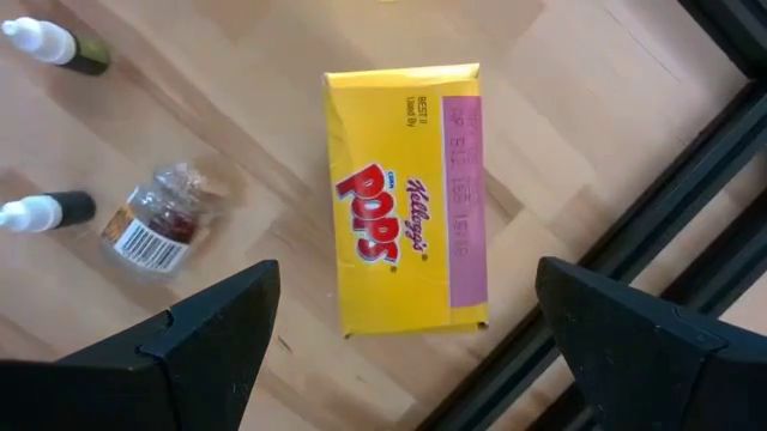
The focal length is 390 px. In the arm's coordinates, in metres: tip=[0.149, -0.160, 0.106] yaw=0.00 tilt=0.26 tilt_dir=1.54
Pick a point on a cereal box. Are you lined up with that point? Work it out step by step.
Cereal box: at (403, 111)
Spot straight below the gripper: (418, 278)
Gap right in the image ≈ -0.005 m
Gap up in the image ≈ 0.045 m
Image right, in the arm's axes = (cos(yaw), sin(yaw)) = (cos(0.00), sin(0.00)) = (1.000, 0.000)
Image up, in the arm's axes = (-sin(yaw), cos(yaw)) = (0.000, 1.000)
Move = gap right * image right + gap up * image up = -0.005 * (1.000, 0.000) + 0.045 * (0.000, 1.000) = (-0.005, 0.045) m
Goal = tip + move = (0.149, -0.160) + (-0.005, 0.045) = (0.144, -0.115) m
Length of the move = sqrt((-0.005)^2 + 0.045^2) = 0.045 m
Lined up (within 0.02 m)? 0.045 >= 0.02, so no
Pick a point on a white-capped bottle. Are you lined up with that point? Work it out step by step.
White-capped bottle: at (38, 37)
Spot straight below the gripper: (418, 278)
Gap right in the image ≈ -0.160 m
Gap up in the image ≈ 0.089 m
Image right, in the arm's axes = (cos(yaw), sin(yaw)) = (cos(0.00), sin(0.00)) = (1.000, 0.000)
Image up, in the arm's axes = (-sin(yaw), cos(yaw)) = (0.000, 1.000)
Move = gap right * image right + gap up * image up = -0.160 * (1.000, 0.000) + 0.089 * (0.000, 1.000) = (-0.160, 0.089) m
Goal = tip + move = (0.149, -0.160) + (-0.160, 0.089) = (-0.011, -0.071) m
Length of the move = sqrt((-0.160)^2 + 0.089^2) = 0.183 m
Lined up (within 0.02 m)? 0.183 >= 0.02, so no
